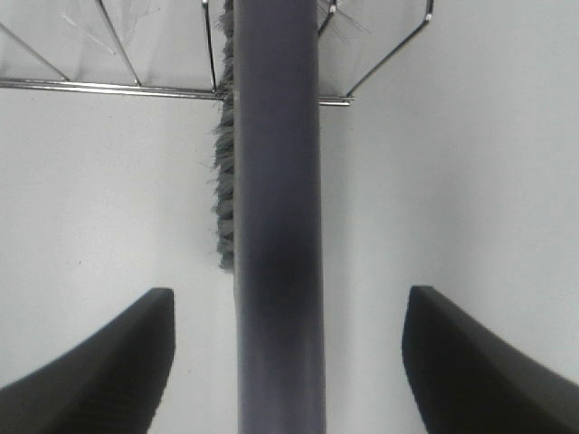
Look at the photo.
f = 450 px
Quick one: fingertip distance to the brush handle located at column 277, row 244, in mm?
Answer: 31 mm.
